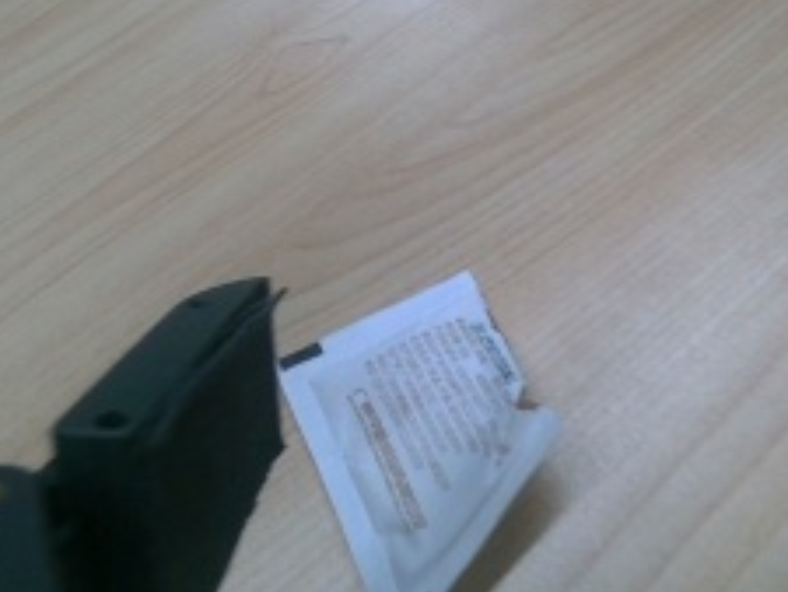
| the small white packet physical width | 44 mm |
